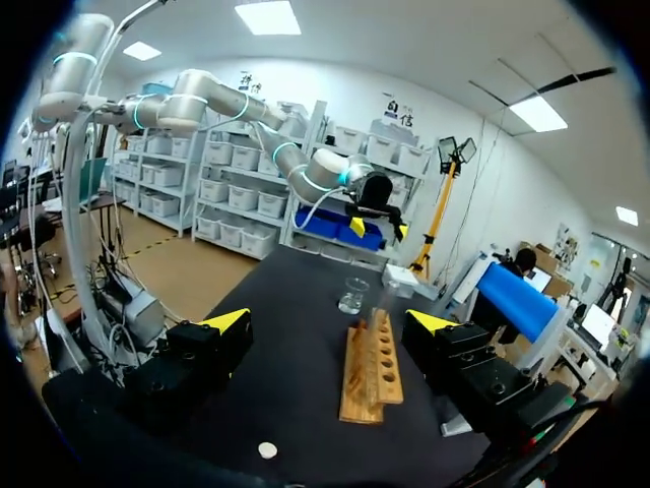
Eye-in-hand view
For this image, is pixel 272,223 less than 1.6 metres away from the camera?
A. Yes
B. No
B
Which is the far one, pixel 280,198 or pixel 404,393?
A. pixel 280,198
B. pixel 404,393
A
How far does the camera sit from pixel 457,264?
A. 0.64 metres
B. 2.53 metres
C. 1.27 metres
B
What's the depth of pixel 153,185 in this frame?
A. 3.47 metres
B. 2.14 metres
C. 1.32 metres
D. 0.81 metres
B
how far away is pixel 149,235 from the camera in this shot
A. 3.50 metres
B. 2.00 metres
B
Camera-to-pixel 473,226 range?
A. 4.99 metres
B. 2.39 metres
B
